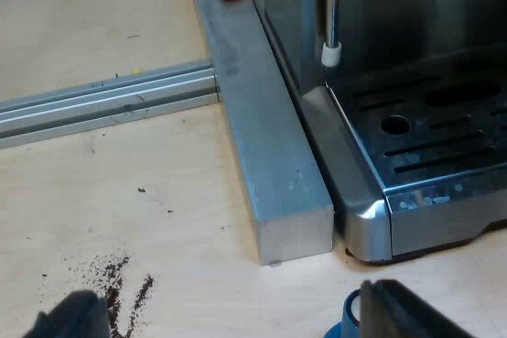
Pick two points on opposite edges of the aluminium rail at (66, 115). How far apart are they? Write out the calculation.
Actual span ~ 4.0 cm
Edges: (61, 90), (71, 133)
Apparent span = sqrt((71 - 61)**2 + (133 - 90)**2) = 44 px
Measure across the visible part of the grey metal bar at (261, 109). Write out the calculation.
Actual span ~ 5.1 cm
Edges: (227, 118), (291, 102)
Apparent span = sqrt((291 - 227)**2 + (118 - 102)**2) = 66 px
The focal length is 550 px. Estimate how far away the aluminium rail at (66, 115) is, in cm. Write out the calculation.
Depth = focal length * actual span / apparent span = 550 * 4.0 / 44 = 50.0 cm
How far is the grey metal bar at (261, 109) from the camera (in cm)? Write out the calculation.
Depth = focal length * actual span / apparent span = 550 * 5.1 / 66 = 42.5 cm
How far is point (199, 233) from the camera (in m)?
0.41
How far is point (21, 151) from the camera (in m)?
0.51
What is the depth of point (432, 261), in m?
0.37
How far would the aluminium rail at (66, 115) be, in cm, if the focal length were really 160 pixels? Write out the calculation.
Depth = focal length * actual span / apparent span = 160 * 4.0 / 44 = 14.5 cm
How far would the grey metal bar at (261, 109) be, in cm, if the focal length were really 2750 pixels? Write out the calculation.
Depth = focal length * actual span / apparent span = 2750 * 5.1 / 66 = 212.5 cm
